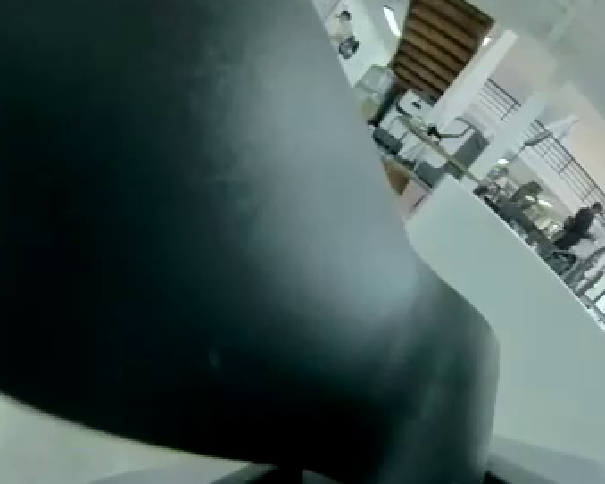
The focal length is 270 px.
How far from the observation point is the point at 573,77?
2.207 metres

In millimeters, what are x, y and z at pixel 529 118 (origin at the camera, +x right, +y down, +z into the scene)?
(2720, -1749, 2615)

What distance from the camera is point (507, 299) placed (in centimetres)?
45.1

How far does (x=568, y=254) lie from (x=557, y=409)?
1658mm

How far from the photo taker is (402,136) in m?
4.046

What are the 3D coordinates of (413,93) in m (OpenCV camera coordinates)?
(1.627, -2.458, 3.959)

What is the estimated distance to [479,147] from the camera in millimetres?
3192

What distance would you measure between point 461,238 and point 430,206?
9.5 centimetres

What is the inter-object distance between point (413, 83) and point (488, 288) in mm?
5703

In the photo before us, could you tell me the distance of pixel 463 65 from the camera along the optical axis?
372.6 centimetres

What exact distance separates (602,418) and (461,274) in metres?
0.663

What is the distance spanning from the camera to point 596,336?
1.161 feet

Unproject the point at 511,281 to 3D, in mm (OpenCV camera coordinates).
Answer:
(423, 67, 443)

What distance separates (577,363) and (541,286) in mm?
251

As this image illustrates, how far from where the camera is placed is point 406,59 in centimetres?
450.3

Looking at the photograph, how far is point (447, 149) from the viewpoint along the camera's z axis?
3467 mm

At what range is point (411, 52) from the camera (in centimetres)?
428.7
